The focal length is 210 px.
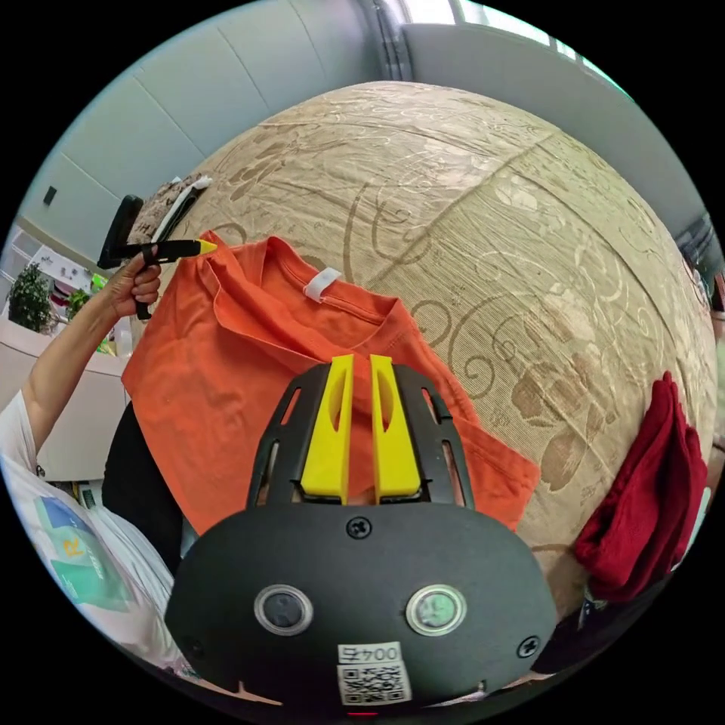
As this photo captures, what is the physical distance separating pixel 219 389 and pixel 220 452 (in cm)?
9.8

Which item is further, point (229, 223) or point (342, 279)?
point (229, 223)

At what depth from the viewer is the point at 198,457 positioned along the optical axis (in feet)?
0.871

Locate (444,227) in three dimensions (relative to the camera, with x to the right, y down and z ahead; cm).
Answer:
(12.1, -20.8, 26.1)

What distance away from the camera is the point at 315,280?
269mm

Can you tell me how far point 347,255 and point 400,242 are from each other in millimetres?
80

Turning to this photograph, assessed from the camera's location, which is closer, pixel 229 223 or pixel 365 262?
pixel 365 262

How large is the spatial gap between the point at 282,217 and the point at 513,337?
43.5 centimetres

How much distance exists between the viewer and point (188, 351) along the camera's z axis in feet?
1.011

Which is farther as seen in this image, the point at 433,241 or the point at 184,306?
the point at 184,306

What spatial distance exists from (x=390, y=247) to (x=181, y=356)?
0.413m

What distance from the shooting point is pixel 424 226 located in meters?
0.268

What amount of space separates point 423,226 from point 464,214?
0.259 ft

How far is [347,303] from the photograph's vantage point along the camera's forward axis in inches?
10.22

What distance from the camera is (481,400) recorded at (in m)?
0.223

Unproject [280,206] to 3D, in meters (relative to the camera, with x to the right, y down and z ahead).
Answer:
(-0.168, -0.324, 0.333)

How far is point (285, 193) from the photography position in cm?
34.0

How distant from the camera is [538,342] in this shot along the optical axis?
0.217 meters

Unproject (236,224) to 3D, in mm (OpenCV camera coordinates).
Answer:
(-286, -318, 355)

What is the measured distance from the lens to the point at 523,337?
0.727ft

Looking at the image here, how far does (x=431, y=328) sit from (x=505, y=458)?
0.575 ft
